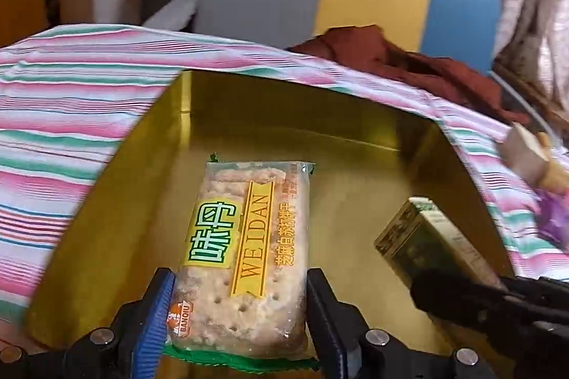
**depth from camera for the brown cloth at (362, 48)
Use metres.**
Approximately 0.572 m.

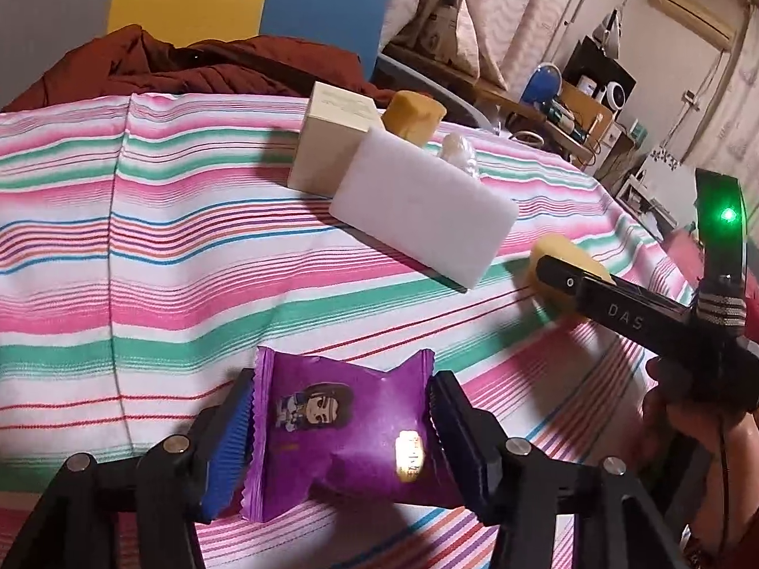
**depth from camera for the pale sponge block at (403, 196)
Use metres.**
Approximately 0.184 m.

